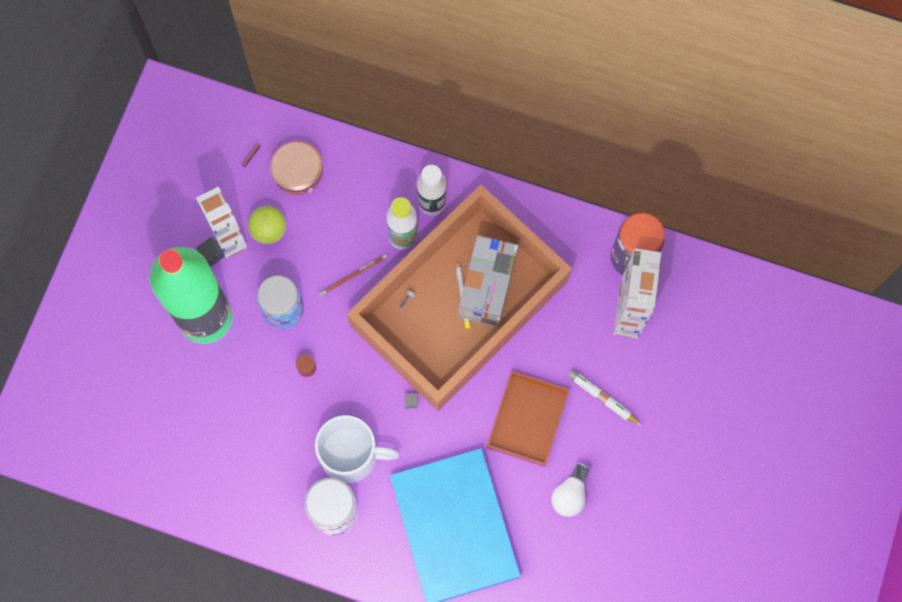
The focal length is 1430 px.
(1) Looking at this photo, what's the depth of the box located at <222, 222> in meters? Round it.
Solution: 2.2
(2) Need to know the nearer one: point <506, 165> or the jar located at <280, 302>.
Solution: jar located at <280, 302>
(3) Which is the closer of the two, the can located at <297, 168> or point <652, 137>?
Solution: can located at <297, 168>
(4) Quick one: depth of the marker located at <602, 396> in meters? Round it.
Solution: 2.3
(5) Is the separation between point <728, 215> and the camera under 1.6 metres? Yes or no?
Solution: no
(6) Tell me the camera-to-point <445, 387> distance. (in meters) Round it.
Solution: 2.2
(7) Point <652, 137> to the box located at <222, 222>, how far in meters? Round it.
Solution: 0.9
